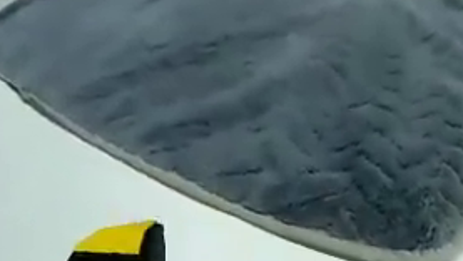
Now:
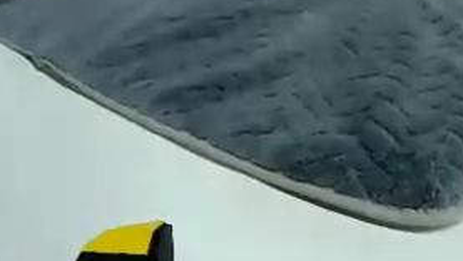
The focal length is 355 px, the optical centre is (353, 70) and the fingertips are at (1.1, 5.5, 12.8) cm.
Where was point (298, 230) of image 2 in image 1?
out of view
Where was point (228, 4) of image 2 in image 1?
[213, 27]
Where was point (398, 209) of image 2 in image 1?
[393, 251]
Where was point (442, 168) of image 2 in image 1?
[436, 204]
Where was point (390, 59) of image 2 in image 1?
[380, 85]
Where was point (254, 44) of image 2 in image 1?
[241, 72]
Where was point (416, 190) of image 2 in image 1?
[410, 230]
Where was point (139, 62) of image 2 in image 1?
[124, 94]
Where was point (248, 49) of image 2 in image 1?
[234, 78]
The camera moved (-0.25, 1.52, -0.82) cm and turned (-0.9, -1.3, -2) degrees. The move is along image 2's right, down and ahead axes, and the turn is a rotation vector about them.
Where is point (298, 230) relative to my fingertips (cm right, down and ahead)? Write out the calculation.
In image 1: out of view, so can't triangulate
Estimated depth ≈ 14.5 cm
Right of the camera ≈ -2.5 cm
Down from the camera ≈ 7.1 cm
Offset = (right, down, depth) - fingertips = (-2.5, 7.1, 14.5) - (1.1, 5.5, 12.8) = (-3.6, 1.6, 1.7) cm
Between the fingers? no
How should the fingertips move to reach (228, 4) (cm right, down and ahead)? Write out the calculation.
In image 1: (213, 27)
Lens distortion: too large to triangulate
Estimated depth ≈ 32.2 cm
Right of the camera ≈ -12.1 cm
Down from the camera ≈ -6.4 cm
Offset = (right, down, depth) - fingertips = (-12.1, -6.4, 32.2) - (1.1, 5.5, 12.8) = (-13.2, -11.9, 19.4) cm
Between the fingers? no
